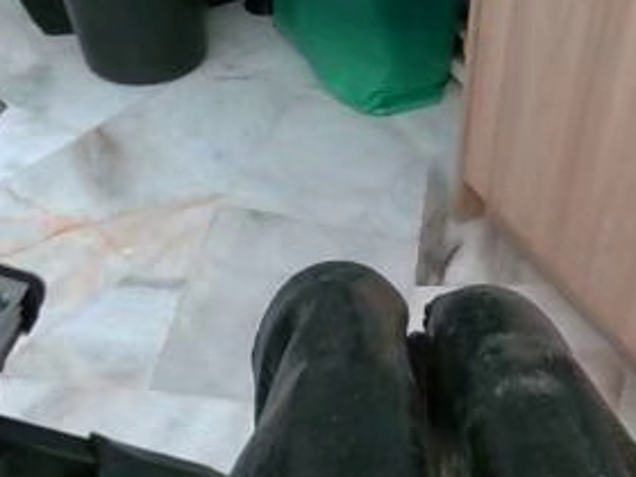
What's the distance to pixel x=591, y=289 from the camera position?
115.0 cm
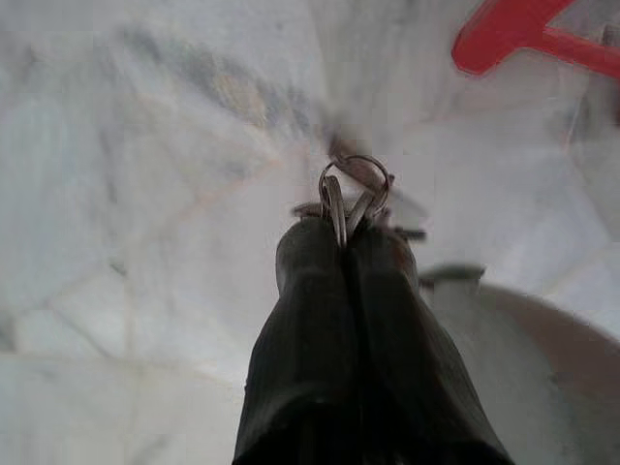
What's the distance to pixel x=238, y=24 from the camera position?
66.3 cm
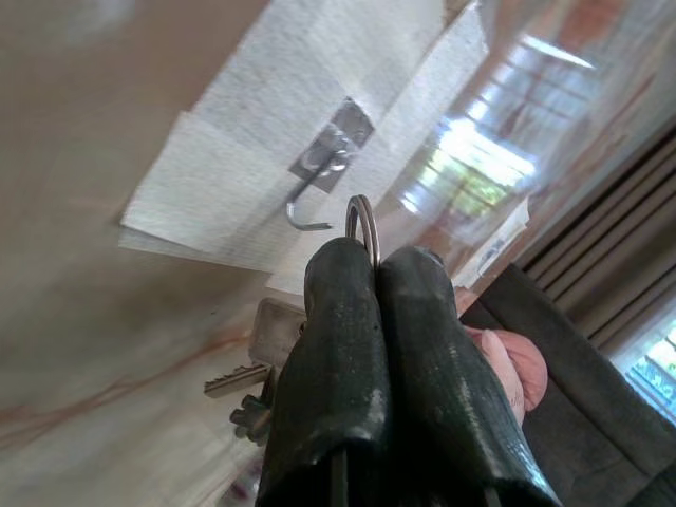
What's the distance to pixel x=117, y=395 from the camera position?
13.9 cm
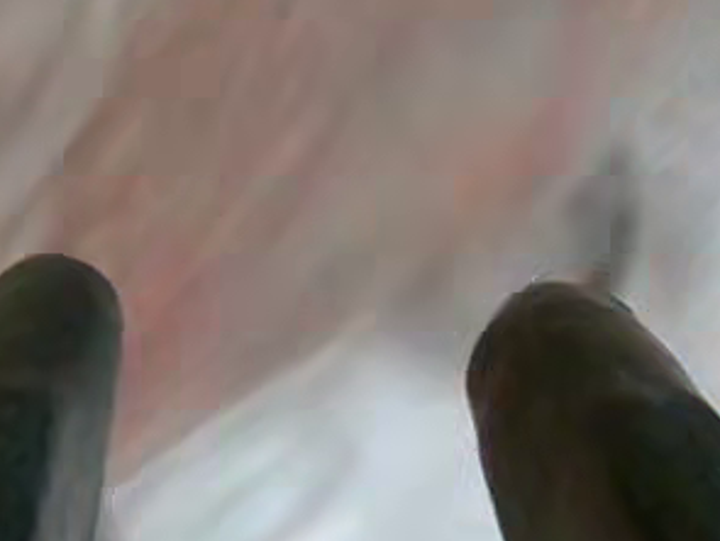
What's the distance to pixel x=108, y=25 from the camera position?
22.5 cm
